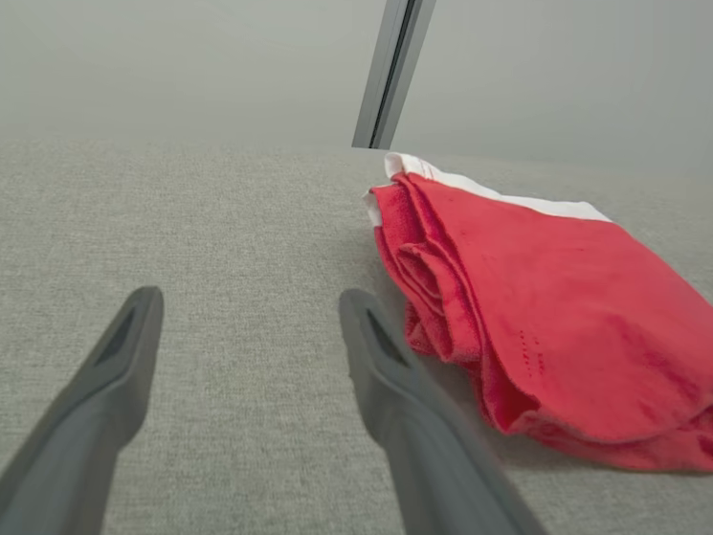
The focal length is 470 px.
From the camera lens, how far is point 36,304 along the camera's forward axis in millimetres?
187

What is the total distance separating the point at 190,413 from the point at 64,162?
0.783ft

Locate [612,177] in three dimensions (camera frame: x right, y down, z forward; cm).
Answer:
(22.8, -8.1, 46.7)

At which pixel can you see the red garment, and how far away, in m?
(573, 323), 0.194 m

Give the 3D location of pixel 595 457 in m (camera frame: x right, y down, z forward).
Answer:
(0.089, 0.071, 0.193)

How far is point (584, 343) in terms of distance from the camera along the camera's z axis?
0.189m

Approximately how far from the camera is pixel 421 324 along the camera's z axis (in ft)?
0.660

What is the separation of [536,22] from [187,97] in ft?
1.658

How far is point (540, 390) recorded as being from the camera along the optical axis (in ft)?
0.557

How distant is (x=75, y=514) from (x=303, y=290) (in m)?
0.179

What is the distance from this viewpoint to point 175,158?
0.340 metres

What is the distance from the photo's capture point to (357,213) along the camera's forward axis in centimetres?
31.1

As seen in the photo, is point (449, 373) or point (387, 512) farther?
point (449, 373)

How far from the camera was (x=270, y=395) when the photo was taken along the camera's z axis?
181 mm

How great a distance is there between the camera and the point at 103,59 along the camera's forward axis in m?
0.579

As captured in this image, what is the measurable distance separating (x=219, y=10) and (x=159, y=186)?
0.406 metres

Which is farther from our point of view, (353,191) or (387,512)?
(353,191)

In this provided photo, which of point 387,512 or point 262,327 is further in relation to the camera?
point 262,327
